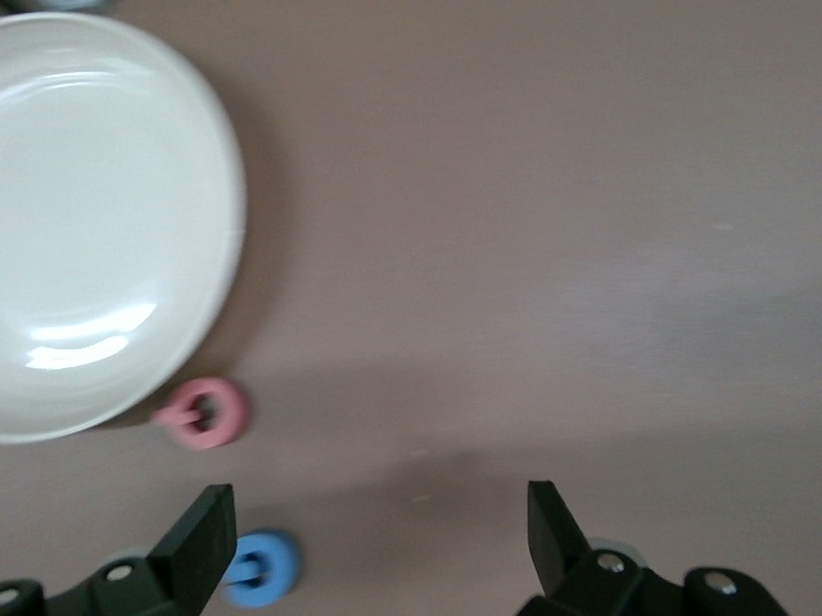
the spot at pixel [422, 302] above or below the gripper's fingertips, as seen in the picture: Above.
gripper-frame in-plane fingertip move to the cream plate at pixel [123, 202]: Left: 13.2 cm, up: 10.3 cm.
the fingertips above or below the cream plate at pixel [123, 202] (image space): Below.
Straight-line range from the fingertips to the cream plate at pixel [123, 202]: 19.2 cm.
